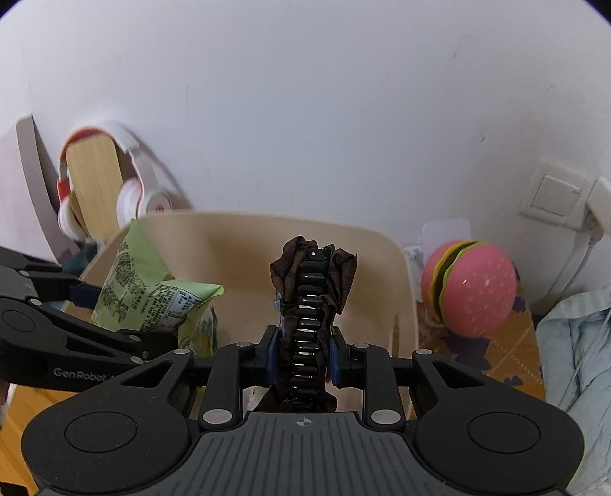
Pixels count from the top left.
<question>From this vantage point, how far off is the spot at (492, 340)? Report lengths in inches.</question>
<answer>11.1 in</answer>
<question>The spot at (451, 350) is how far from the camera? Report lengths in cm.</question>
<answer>28.2 cm</answer>
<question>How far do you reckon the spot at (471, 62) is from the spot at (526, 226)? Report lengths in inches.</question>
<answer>9.4 in</answer>
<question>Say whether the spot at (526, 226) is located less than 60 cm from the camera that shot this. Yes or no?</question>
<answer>yes</answer>
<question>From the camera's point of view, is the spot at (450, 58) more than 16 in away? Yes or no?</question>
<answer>no</answer>
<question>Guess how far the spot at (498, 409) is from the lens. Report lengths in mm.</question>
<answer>52 mm</answer>
